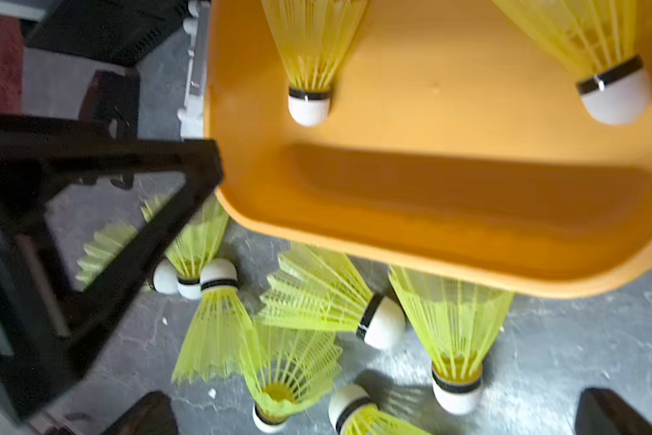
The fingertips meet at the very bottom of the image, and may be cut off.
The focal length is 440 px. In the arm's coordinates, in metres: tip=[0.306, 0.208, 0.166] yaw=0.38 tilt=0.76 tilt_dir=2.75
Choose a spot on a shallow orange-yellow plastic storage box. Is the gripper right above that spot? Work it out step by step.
Shallow orange-yellow plastic storage box: at (461, 172)
Spot straight below the gripper: (545, 290)
Gap right in the image ≈ -0.042 m
Gap up in the image ≈ 0.056 m
Image right, in the arm's axes = (cos(yaw), sin(yaw)) = (cos(0.38), sin(0.38)) = (0.929, 0.371)
Image up, in the arm's axes = (-sin(yaw), cos(yaw)) = (-0.371, 0.929)
Move = gap right × image right + gap up × image up = -0.042 × (0.929, 0.371) + 0.056 × (-0.371, 0.929) = (-0.060, 0.036) m
Goal = tip + move = (0.306, 0.208) + (-0.060, 0.036) = (0.246, 0.244) m
Length of the move = √((-0.060)² + 0.036²) = 0.070 m
Lined up (within 0.02 m)? 0.070 ≥ 0.02, so no
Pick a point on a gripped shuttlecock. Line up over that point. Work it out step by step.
Gripped shuttlecock: at (315, 24)
Spot straight below the gripper: (545, 290)
Gap right in the image ≈ -0.110 m
Gap up in the image ≈ 0.133 m
Image right, in the arm's axes = (cos(yaw), sin(yaw)) = (cos(0.38), sin(0.38)) = (0.929, 0.371)
Image up, in the arm's axes = (-sin(yaw), cos(yaw)) = (-0.371, 0.929)
Move = gap right × image right + gap up × image up = -0.110 × (0.929, 0.371) + 0.133 × (-0.371, 0.929) = (-0.152, 0.083) m
Goal = tip + move = (0.306, 0.208) + (-0.152, 0.083) = (0.154, 0.291) m
Length of the move = √((-0.152)² + 0.083²) = 0.173 m
Lined up before moving (within 0.02 m)? 0.173 ≥ 0.02, so no
